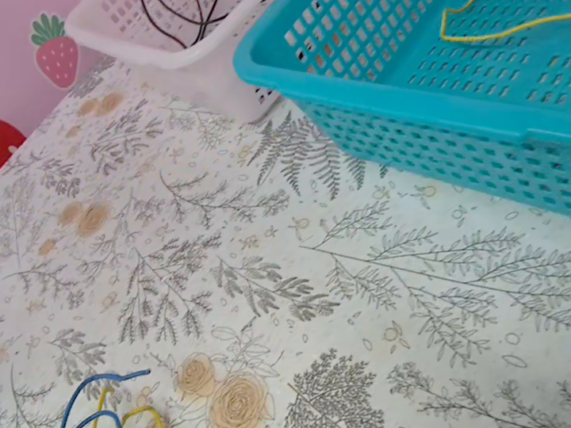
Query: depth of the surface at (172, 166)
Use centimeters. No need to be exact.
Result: Somewhere near 49 cm.
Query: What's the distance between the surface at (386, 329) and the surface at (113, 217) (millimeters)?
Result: approx 288 mm
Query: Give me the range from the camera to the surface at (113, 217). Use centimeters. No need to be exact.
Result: It's 49 cm away.
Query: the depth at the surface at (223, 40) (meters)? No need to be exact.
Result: It's roughly 0.37 m from the lens.
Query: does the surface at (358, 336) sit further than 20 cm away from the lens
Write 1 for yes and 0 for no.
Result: 1
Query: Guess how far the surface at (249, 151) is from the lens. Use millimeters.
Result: Depth: 456 mm.
